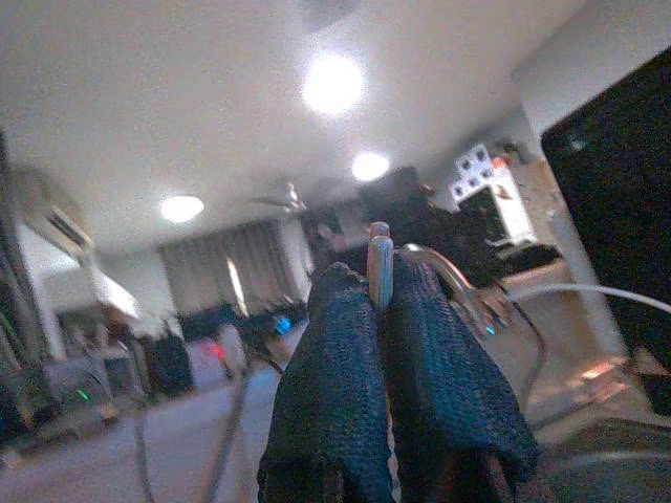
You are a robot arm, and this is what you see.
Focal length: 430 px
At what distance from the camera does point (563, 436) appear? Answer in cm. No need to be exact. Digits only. 59
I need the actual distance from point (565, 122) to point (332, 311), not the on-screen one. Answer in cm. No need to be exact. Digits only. 62
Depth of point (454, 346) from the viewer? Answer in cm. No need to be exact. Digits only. 7
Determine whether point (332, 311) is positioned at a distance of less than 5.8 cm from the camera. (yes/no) no
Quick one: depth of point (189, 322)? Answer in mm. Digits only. 586
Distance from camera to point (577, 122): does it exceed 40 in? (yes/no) no
